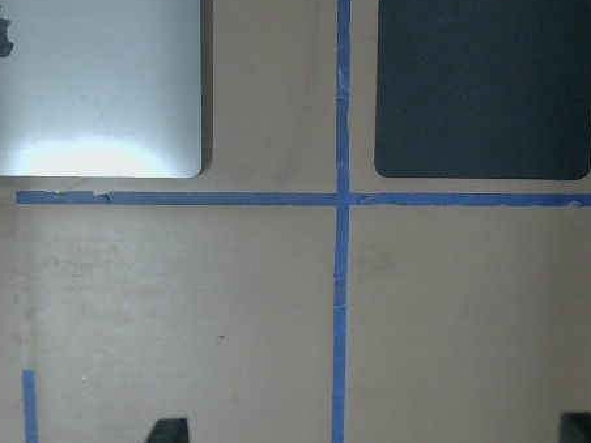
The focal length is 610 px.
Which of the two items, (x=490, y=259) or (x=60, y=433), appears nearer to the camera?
(x=490, y=259)

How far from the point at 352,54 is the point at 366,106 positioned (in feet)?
0.13

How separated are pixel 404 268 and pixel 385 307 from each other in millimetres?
35

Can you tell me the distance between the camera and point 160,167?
1.503 ft

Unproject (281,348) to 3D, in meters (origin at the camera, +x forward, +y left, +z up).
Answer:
(0.483, 0.011, -0.100)

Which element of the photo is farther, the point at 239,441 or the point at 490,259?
the point at 239,441

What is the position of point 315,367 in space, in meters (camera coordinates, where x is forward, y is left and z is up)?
(0.484, -0.016, -0.116)

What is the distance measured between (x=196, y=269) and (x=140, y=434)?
0.14 metres

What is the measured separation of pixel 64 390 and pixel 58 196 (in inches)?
6.09

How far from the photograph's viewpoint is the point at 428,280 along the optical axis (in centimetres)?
47.0

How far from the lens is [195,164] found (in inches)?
17.97

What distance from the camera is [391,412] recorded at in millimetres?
486

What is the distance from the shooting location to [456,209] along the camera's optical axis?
1.511 ft

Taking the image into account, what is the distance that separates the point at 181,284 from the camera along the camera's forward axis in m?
0.48

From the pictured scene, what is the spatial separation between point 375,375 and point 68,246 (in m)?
0.26

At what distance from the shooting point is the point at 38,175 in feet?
1.52

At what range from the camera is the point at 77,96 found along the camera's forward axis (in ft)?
1.49

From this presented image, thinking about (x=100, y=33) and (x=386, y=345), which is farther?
(x=386, y=345)

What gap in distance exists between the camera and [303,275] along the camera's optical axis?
47.3 centimetres

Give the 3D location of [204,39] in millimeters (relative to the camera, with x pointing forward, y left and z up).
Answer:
(450, 67, 134)

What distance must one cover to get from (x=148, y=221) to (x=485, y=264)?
0.26 meters
